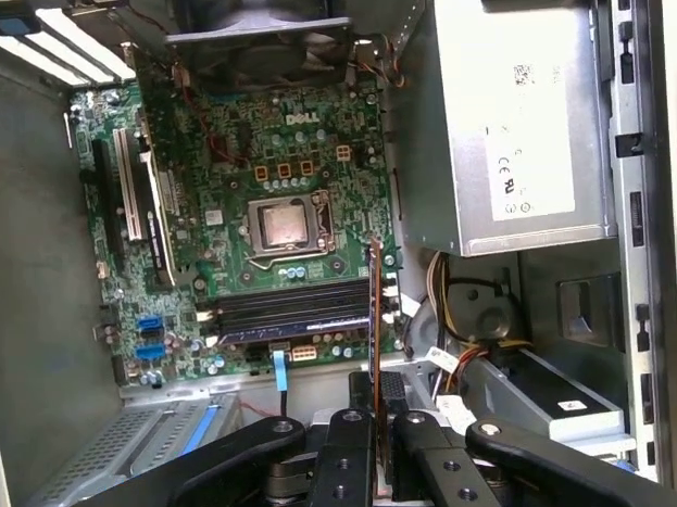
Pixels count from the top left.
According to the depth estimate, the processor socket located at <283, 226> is 34.7 cm from the camera.
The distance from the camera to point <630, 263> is 21.0 cm.
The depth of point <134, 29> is 25.4 cm.
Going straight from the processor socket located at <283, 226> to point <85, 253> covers 15.8 cm.
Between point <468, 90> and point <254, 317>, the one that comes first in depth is point <468, 90>.
